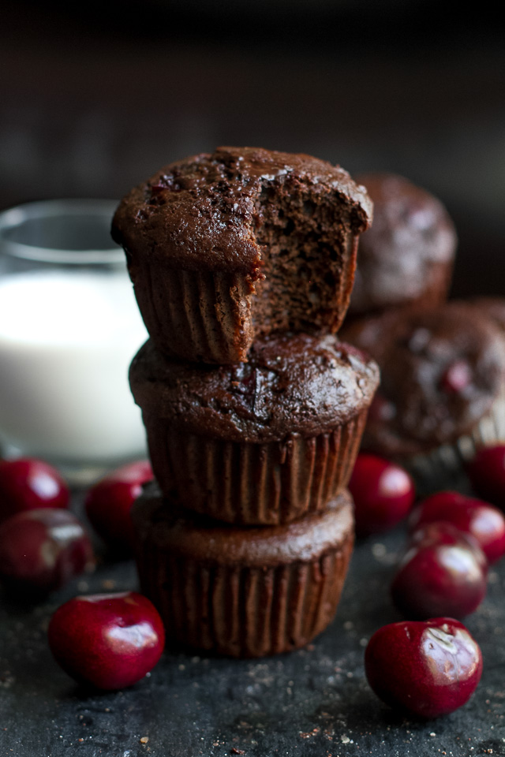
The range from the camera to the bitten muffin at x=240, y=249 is 30 centimeters.
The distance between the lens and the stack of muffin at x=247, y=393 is 32 centimeters.
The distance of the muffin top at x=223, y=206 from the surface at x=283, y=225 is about 2 centimeters.
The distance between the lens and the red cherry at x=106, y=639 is 31 centimeters.
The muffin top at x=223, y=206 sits 31 centimeters from the camera.
